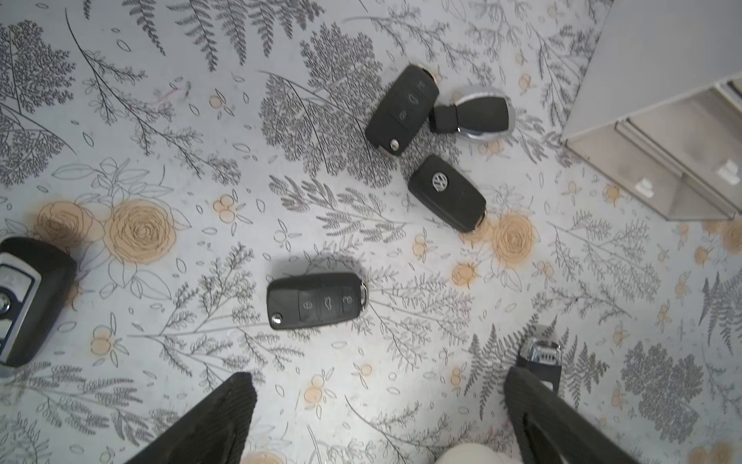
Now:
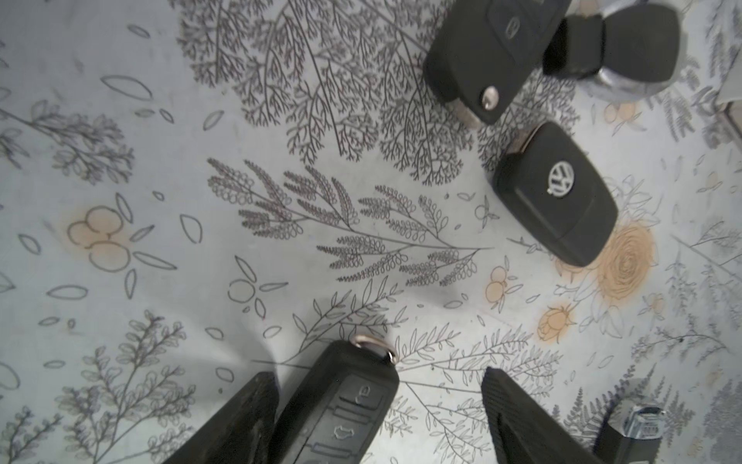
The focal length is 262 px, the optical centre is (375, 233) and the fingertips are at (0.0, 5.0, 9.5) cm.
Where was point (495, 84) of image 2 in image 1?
[396, 138]
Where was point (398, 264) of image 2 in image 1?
[358, 228]
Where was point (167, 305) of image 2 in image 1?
[247, 240]
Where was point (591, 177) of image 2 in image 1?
[460, 181]
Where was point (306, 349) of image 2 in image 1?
[310, 271]
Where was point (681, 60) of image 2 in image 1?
[513, 120]
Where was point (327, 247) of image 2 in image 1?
[321, 217]
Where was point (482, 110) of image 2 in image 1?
[392, 151]
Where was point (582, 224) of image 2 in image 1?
[458, 206]
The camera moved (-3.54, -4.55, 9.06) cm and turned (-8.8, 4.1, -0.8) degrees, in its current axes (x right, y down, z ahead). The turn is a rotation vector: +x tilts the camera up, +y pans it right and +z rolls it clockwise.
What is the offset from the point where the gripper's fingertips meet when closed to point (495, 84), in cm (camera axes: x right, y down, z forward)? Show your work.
Same point in image 1: (396, 138)
Lens distortion: small
With the camera's turn undone = (396, 138) rotated by (8.8, -4.1, 0.8) degrees = (380, 90)
Shift in x = 380 − 495 = -115 px
Pixels from centre = 380 − 375 = 5 px
Depth = (focal length × move right − pixels from centre × move ahead) / shift = (262 × (-3.54) − 5 × 9.06) / (-115) = (-927.48 − 45.3) / (-115) = -972.78 / (-115) = 8.5 cm
Right of the camera ≈ 3.9 cm
Down from the camera ≈ -4.5 cm
From the fingertips = (right, down, depth) − fingertips = (3.9, -4.5, 8.5) − (0.0, 5.0, 9.5) = (3.9, -9.5, -1.0) cm
Would closing now pinch that exact spot? no
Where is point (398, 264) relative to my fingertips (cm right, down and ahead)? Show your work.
Same point in image 1: (358, 228)
Lens distortion: small
With the camera's turn undone = (358, 228) rotated by (8.8, -4.1, 0.8) degrees = (339, 187)
Shift in y = 187 − 264 = -77 px
Pixels from centre = 187 − 233 = -46 px
Depth = (focal length × move down − pixels from centre × move ahead) / shift = (262 × (-4.55) − (-46) × 9.06) / (-77) = (-1192.1 − (-416.76)) / (-77) = -775.34 / (-77) = 10.1 cm
Right of the camera = (x − centre x) × depth / focal length = (398 − 375) × 10.1 / 262 = 0.9 cm
Down from the camera = (y − centre y) × depth / focal length = (264 − 233) × 10.1 / 262 = 1.2 cm
From the fingertips = (right, down, depth) − fingertips = (0.9, 1.2, 10.1) − (0.0, 5.0, 9.5) = (0.9, -3.8, 0.6) cm
Would closing now pinch that exact spot? no
